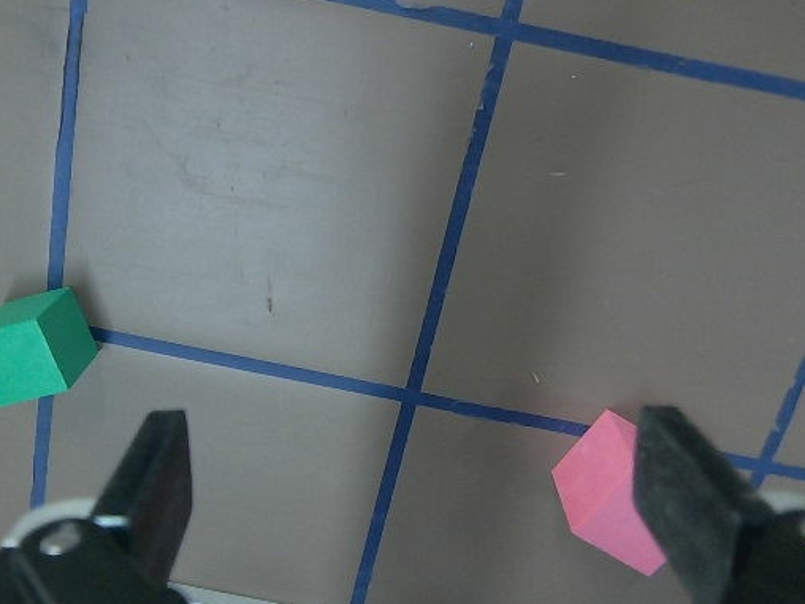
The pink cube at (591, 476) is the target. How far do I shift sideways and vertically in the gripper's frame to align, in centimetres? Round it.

In the tool frame, pointing the fingers straight at the pink cube at (591, 476) calls for a shift of 13 cm to the right and 16 cm down.

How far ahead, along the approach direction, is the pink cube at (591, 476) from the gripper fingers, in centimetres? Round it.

The pink cube at (591, 476): 27 cm.

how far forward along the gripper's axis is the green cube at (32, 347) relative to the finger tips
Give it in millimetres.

The green cube at (32, 347) is 260 mm ahead.

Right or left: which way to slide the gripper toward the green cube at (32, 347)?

Left, that's it.

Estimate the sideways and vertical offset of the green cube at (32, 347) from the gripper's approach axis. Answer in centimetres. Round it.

It's 21 cm to the left and 8 cm down in the gripper's frame.

